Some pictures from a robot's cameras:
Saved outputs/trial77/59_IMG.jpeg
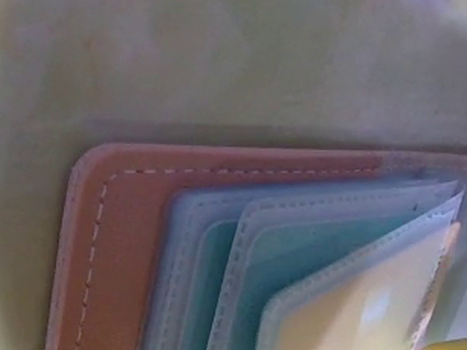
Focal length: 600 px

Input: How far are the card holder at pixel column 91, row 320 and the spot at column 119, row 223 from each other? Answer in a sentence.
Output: distance from the card holder at pixel column 91, row 320 to the spot at column 119, row 223 is roughly 1.4 cm
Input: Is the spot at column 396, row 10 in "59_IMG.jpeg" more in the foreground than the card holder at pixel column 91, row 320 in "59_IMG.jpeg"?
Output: No
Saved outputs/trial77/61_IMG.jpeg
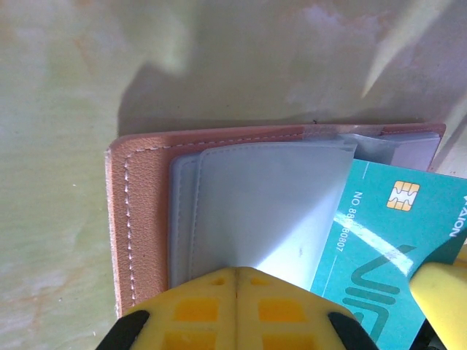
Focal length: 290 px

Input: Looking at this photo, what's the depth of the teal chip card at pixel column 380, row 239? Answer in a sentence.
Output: Relative to the camera, the teal chip card at pixel column 380, row 239 sits at a depth of 11.1 cm.
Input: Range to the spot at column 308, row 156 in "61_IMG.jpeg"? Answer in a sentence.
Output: Seen from the camera, the spot at column 308, row 156 in "61_IMG.jpeg" lies at a depth of 9.1 cm.
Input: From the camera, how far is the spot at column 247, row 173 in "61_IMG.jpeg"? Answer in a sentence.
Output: The estimated depth of the spot at column 247, row 173 in "61_IMG.jpeg" from the camera is 8.0 cm.
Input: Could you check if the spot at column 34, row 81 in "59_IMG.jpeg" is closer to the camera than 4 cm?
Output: No
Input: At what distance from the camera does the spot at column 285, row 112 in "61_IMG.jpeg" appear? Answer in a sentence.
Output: The camera depth at the spot at column 285, row 112 in "61_IMG.jpeg" is 8.6 cm.
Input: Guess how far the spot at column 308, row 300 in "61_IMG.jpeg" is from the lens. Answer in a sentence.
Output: The camera depth at the spot at column 308, row 300 in "61_IMG.jpeg" is 6.8 cm.
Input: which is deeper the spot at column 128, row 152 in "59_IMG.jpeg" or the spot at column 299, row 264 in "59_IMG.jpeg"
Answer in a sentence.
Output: Between the spot at column 128, row 152 in "59_IMG.jpeg" and the spot at column 299, row 264 in "59_IMG.jpeg", the one lying at greater depth is the spot at column 299, row 264 in "59_IMG.jpeg".
